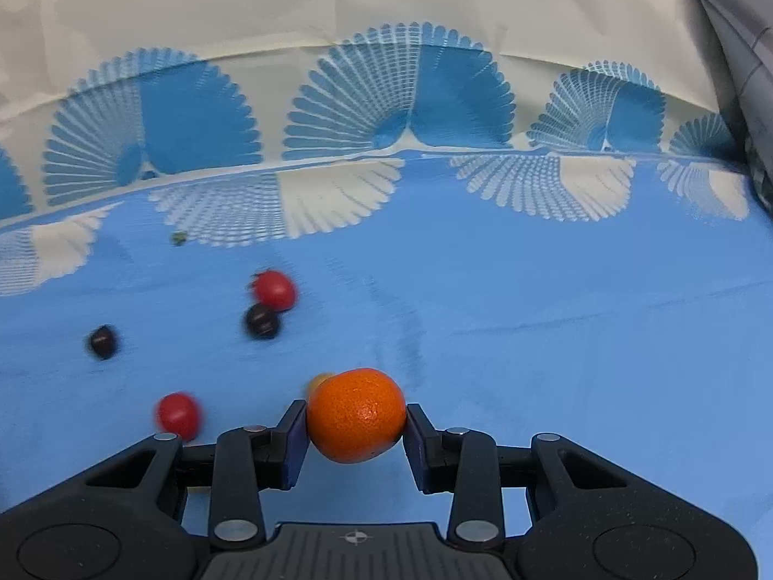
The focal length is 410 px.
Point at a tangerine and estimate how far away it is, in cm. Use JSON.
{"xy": [356, 413], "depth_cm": 12.4}
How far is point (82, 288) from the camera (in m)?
0.33
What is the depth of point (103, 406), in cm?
25.2
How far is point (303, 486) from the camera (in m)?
0.22
